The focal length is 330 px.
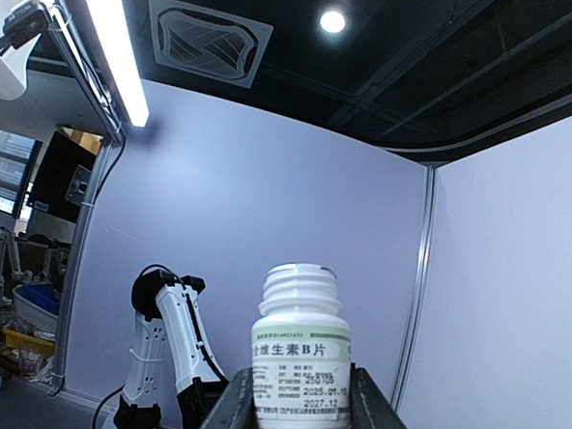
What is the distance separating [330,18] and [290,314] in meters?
2.556

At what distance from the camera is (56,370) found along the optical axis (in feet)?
2.192

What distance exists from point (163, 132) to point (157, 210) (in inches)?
8.44

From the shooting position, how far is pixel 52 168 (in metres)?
0.759

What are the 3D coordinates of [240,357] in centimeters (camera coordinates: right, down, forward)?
(-12.6, 39.0, 83.0)

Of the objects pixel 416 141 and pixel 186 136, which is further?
pixel 416 141

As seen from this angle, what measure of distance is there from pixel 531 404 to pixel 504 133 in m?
2.732

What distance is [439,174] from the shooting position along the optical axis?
1054 mm

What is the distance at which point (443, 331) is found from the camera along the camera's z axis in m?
0.856

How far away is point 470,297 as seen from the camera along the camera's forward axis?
79.3cm

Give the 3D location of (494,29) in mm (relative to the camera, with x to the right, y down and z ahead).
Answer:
(1562, -1392, 1844)

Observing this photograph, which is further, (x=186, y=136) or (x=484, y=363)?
(x=186, y=136)

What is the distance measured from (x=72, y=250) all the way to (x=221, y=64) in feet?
7.331

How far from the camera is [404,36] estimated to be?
7.239 feet

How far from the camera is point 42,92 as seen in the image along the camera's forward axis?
3090 mm

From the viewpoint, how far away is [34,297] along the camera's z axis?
0.823 m

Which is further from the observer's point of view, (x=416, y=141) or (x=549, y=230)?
(x=416, y=141)

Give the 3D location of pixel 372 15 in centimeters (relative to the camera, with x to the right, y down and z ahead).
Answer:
(63.8, -148.4, 208.4)

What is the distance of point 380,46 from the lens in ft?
7.795

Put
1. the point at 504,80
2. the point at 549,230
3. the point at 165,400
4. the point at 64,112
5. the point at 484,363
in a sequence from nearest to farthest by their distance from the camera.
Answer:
the point at 549,230, the point at 484,363, the point at 165,400, the point at 504,80, the point at 64,112

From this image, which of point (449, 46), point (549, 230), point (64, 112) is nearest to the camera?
point (549, 230)

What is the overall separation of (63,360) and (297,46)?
2.690 metres

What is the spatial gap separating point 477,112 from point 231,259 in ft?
10.035
